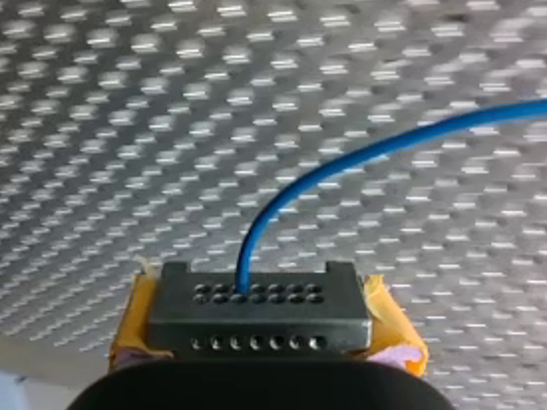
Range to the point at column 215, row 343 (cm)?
around 11.4 centimetres
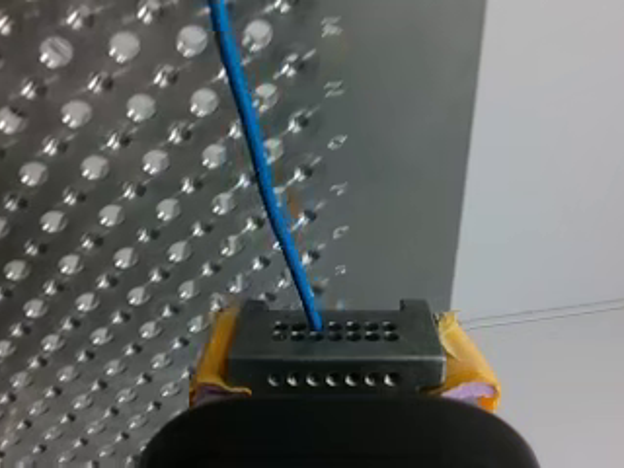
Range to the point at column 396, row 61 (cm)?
around 19.2 centimetres
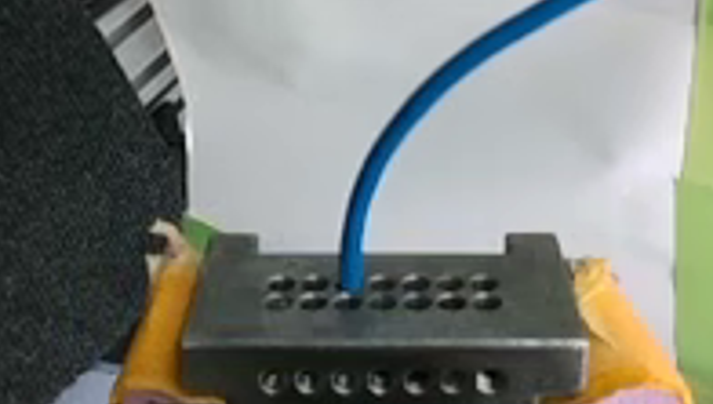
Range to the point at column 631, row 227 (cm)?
around 41.8 centimetres
